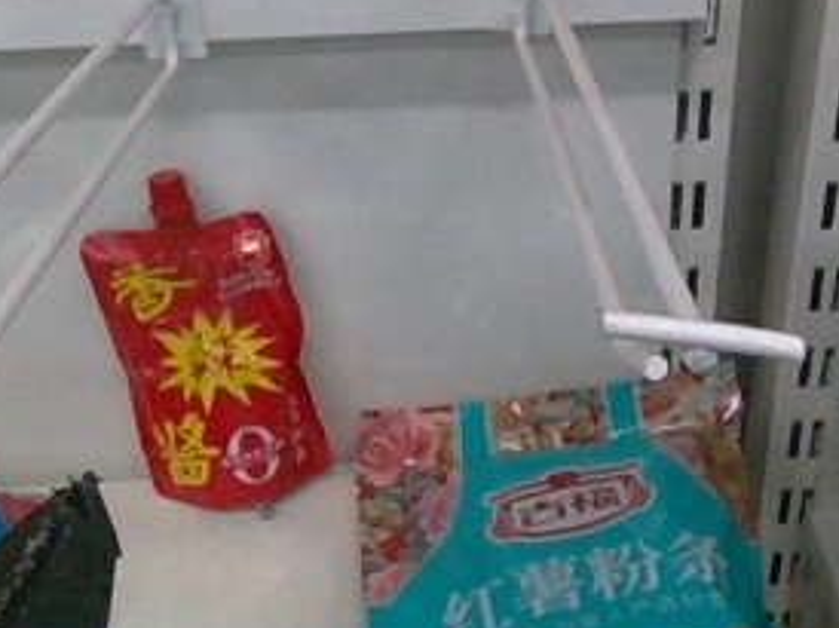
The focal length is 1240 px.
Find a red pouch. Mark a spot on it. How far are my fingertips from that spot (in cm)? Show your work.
Where the fingertips would meet: pixel (608, 543), depth ≈ 10.0 cm
Red pouch: pixel (197, 298), depth ≈ 59.2 cm
Ahead = object depth - fingertip depth = 59.2 - 10.0 = 49.2 cm
Right of the fingertips ≈ -15.4 cm
Down from the fingertips ≈ -0.7 cm
Total distance = √(ahead² + right² + down²) = √(49.2² + (-15.4)² + (-0.7)²) = 51.6 cm
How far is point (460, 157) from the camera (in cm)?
58.5
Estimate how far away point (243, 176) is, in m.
0.57
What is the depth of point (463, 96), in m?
0.57
